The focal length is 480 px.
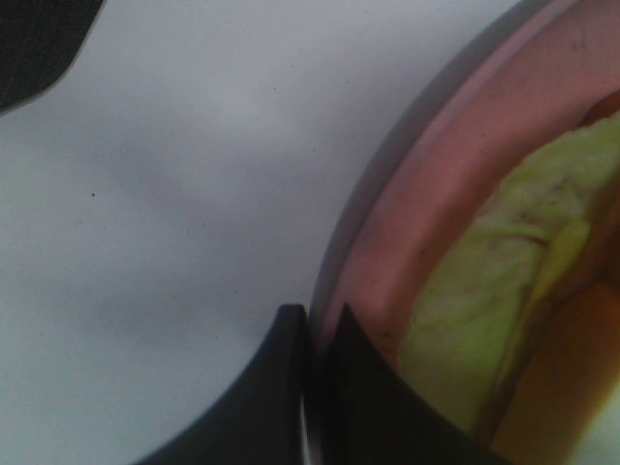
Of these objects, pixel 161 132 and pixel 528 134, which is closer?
pixel 528 134

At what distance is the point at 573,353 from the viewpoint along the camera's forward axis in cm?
12.2

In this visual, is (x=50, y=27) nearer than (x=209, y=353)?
Yes

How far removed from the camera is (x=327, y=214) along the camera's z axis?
237 millimetres

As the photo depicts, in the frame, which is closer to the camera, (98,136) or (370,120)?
(98,136)

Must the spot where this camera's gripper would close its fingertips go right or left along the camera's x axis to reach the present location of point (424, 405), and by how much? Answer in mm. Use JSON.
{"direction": "right", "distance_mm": 18}

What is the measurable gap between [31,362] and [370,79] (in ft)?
0.675

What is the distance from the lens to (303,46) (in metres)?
0.202

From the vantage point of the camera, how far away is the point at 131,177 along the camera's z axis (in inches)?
8.22

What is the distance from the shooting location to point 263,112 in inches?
8.27

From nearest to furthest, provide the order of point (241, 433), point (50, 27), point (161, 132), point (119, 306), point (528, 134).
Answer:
point (241, 433) → point (528, 134) → point (50, 27) → point (161, 132) → point (119, 306)

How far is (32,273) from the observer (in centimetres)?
21.5

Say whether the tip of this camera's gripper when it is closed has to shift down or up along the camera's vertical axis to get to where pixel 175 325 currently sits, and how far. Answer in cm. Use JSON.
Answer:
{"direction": "down", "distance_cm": 2.5}

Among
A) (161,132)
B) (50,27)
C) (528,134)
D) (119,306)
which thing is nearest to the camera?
(528,134)

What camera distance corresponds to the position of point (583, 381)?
0.118m

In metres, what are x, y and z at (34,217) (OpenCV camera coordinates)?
(-0.116, 0.002, 0.206)

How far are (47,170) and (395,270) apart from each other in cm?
15.5

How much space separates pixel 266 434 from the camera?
2.60 inches

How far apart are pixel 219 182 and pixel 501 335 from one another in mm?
137

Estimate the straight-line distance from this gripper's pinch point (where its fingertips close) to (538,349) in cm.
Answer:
6.1

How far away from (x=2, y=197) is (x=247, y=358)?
0.462 feet

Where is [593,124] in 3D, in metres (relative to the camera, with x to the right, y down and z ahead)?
(0.068, -0.021, 0.117)

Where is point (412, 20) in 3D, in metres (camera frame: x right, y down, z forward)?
(0.044, -0.083, 0.209)

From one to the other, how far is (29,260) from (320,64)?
15.2 cm

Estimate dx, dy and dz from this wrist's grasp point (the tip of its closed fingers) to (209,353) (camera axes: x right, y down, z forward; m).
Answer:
(-0.053, 0.042, 0.135)

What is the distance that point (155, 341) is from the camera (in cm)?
24.4
